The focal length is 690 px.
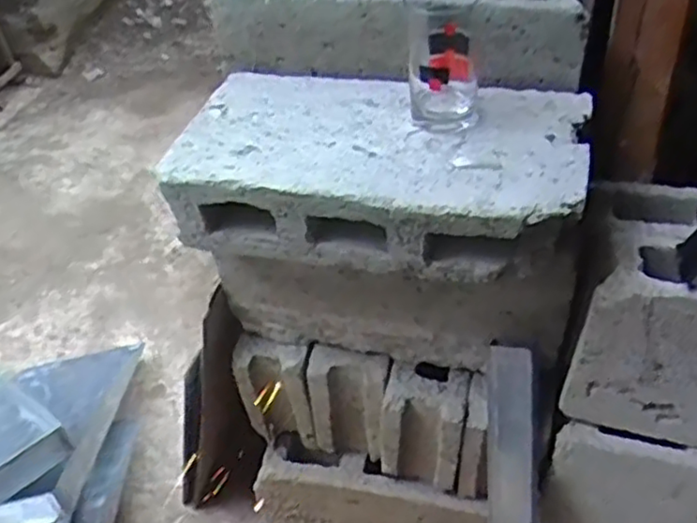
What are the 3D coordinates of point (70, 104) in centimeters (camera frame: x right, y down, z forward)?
(-89.4, -50.5, 221.6)

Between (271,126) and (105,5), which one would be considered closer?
(271,126)

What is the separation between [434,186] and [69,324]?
1.151 metres

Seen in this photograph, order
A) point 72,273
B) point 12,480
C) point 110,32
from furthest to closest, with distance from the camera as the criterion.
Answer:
point 110,32 > point 72,273 > point 12,480

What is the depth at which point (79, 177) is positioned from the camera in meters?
1.970

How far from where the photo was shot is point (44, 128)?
211.7 centimetres

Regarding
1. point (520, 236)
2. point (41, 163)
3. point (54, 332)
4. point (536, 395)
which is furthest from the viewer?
point (41, 163)

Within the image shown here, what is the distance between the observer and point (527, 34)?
2.156 feet

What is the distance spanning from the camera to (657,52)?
65.8 cm

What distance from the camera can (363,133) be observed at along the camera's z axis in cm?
66.2

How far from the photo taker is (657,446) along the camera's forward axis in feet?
2.432

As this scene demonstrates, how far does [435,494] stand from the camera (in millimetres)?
940

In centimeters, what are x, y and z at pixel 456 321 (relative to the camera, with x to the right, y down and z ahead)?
(12.2, 6.8, 77.8)

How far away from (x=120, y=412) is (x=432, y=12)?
968mm

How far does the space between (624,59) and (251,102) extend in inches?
15.27

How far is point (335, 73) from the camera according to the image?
76.0 centimetres

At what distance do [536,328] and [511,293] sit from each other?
5.4 cm

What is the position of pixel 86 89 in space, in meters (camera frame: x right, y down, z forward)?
(-0.866, -0.568, 2.276)

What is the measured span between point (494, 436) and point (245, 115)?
0.452 metres

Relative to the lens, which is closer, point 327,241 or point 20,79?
point 327,241

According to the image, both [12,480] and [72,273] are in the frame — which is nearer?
[12,480]

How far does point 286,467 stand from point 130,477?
0.374 meters

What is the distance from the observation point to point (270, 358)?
865mm
